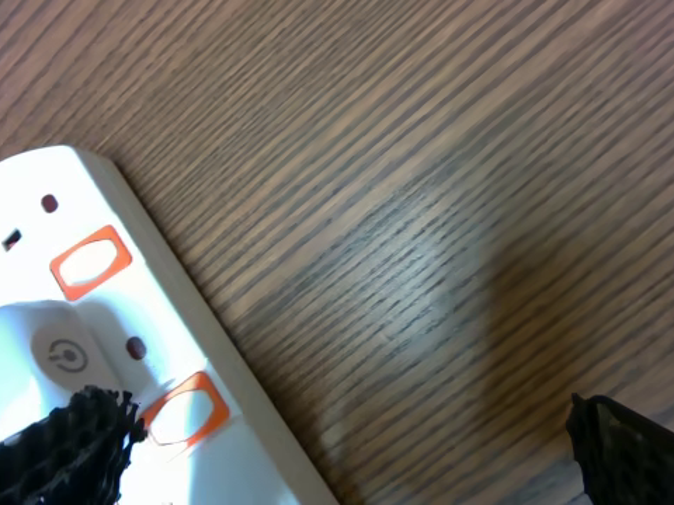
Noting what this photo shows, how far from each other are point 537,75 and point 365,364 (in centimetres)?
9.8

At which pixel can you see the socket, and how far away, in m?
[164, 334], 0.132 m

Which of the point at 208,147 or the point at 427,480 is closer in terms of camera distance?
the point at 427,480

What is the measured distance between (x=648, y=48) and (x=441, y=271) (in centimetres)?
8.4

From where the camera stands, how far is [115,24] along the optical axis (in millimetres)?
174

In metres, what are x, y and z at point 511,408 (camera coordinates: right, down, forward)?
(0.048, 0.043, 0.123)

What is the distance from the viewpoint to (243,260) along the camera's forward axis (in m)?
0.151

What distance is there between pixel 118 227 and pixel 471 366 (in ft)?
0.370

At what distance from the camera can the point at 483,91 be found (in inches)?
5.19

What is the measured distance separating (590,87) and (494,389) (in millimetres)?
89

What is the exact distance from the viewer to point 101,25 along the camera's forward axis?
0.176 m

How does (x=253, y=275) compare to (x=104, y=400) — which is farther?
(x=253, y=275)

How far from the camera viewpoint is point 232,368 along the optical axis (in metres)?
0.137

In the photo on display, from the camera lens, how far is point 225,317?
151 mm

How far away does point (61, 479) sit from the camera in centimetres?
7.5

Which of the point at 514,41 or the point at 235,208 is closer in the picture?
the point at 514,41

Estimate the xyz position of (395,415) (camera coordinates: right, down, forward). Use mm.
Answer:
(17, 48, 132)

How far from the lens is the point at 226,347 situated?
0.467ft
